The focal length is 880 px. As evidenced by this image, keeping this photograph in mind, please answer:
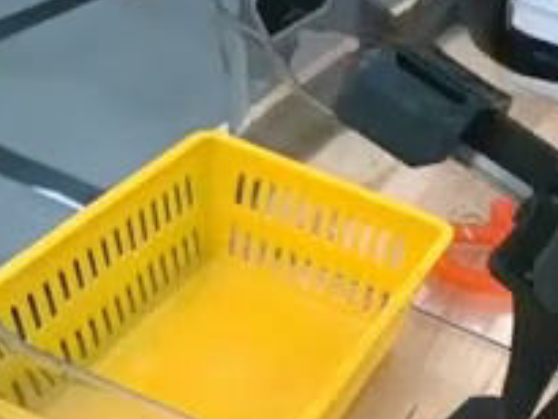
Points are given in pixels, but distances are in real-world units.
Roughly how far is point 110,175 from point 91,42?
610 millimetres

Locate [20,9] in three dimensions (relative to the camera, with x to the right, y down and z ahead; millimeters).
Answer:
(-649, -519, 2630)

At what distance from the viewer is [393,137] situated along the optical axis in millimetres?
232

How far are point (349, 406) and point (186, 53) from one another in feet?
7.285

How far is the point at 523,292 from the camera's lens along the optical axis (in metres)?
0.223

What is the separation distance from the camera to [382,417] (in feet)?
1.127

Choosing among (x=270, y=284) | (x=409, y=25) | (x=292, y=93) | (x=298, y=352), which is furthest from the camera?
(x=409, y=25)

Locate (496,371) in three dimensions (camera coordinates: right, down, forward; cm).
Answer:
(9.1, 6.9, 36.5)

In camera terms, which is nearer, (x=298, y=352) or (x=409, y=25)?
(x=298, y=352)

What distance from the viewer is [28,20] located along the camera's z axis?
2.579m

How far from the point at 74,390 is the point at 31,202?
64.78 inches

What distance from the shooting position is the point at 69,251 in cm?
33.2

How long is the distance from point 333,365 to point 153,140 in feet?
6.005

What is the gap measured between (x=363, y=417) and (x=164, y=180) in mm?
121

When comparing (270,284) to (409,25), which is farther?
(409,25)

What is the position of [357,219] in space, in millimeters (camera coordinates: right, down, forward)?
(32, 4, 365)

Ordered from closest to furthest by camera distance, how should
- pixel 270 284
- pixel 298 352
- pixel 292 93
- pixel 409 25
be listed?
pixel 298 352, pixel 270 284, pixel 292 93, pixel 409 25

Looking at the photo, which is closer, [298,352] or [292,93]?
[298,352]

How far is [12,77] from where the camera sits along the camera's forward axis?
2337 mm

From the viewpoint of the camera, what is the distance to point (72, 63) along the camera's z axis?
2.409 m

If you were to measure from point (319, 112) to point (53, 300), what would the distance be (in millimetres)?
220

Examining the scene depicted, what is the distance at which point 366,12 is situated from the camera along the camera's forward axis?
538mm

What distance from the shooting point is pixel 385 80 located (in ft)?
0.770
